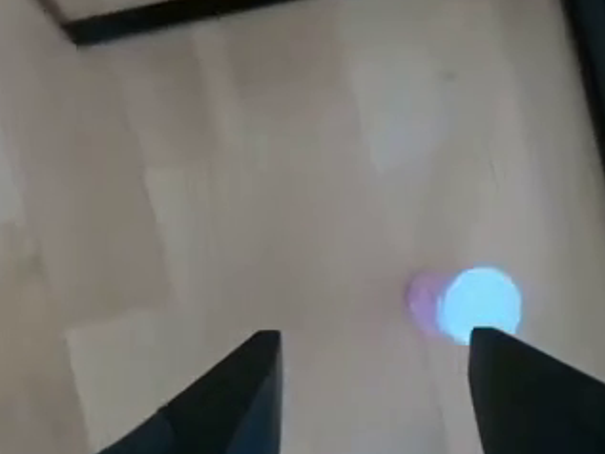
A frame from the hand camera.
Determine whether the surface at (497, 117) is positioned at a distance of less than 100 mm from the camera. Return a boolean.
false
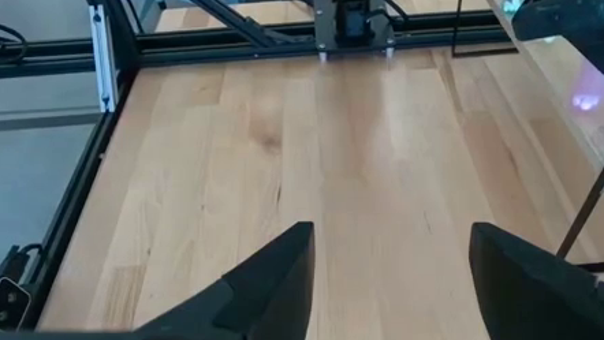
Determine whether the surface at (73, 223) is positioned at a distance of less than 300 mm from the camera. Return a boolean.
false
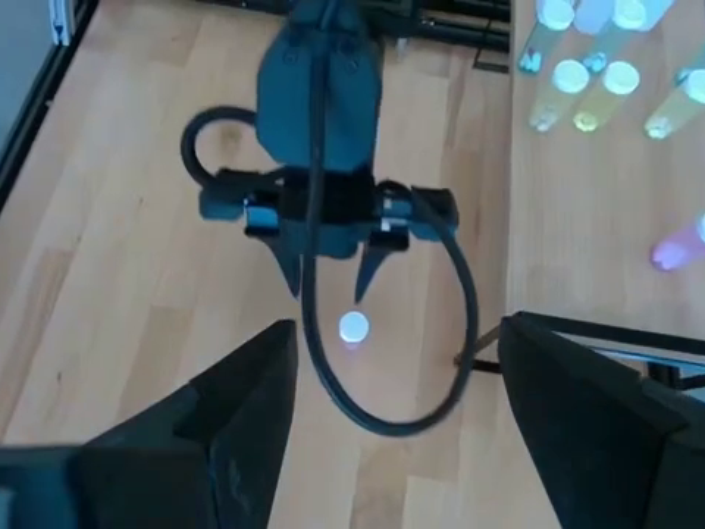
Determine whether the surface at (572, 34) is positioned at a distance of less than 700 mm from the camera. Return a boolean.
true
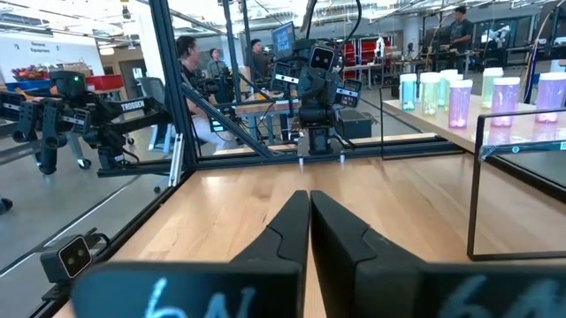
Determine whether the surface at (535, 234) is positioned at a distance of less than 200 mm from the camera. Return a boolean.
false
